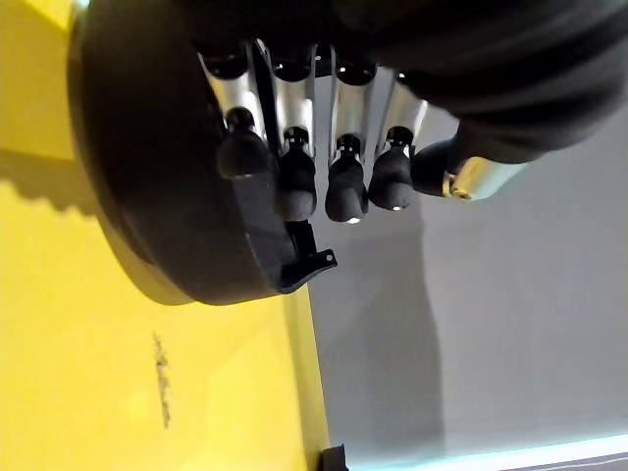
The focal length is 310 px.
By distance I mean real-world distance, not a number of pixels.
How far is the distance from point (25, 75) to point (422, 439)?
31.03 inches

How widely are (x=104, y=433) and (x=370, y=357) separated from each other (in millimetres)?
627

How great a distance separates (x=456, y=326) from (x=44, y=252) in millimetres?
690

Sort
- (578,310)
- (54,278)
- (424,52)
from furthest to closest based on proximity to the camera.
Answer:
(578,310) → (54,278) → (424,52)

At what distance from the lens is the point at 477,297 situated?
647mm

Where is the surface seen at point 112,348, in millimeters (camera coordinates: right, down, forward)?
(-69, 32, 102)

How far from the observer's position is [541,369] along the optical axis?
2.061 ft

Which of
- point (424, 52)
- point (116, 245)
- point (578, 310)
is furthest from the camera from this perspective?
point (578, 310)

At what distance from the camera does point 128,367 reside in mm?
107

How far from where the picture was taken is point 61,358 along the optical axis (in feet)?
0.278

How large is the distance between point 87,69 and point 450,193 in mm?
132

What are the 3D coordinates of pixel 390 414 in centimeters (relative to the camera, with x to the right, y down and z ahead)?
(15.0, 35.0, 66.4)

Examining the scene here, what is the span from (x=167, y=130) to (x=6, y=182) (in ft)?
0.153

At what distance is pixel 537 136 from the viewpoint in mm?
61

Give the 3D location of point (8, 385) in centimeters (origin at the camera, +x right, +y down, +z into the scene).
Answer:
(-7.3, 3.1, 7.1)

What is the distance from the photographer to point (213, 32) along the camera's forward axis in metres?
0.065

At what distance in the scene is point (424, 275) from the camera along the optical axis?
0.662m

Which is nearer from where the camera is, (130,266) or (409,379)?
(130,266)

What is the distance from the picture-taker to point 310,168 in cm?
10.9

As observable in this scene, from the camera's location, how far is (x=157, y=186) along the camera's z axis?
11.2 cm

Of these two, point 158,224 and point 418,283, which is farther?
point 418,283

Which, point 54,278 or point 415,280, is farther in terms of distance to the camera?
point 415,280
